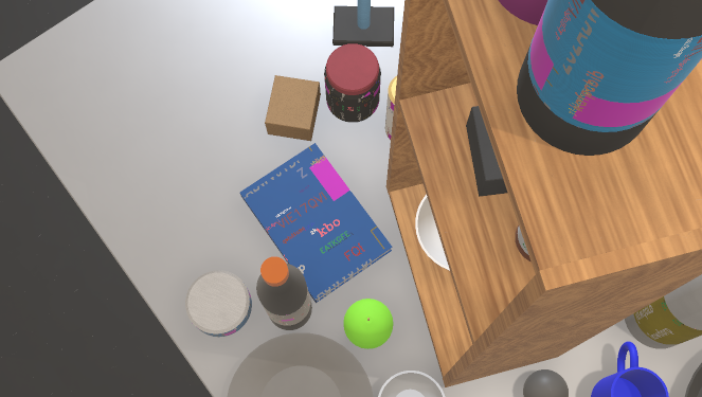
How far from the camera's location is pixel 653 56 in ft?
1.381

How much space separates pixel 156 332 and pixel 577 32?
1.489m

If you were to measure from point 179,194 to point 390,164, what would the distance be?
0.313m

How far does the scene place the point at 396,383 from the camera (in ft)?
3.657

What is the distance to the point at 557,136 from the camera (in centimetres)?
53.8

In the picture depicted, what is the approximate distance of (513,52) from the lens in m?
0.574

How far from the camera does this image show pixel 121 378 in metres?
1.756

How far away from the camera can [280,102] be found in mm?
1204

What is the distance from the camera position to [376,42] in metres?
1.266

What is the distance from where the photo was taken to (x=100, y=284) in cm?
181.6

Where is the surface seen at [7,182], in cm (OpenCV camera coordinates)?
(-75.5, -3.5, 188.7)

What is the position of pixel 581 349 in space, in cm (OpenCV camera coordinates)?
(30.6, 20.0, 114.1)

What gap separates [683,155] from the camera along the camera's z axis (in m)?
0.551

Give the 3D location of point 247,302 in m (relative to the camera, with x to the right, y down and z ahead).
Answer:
(-0.136, 0.136, 1.129)

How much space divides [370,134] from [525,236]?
0.708 metres
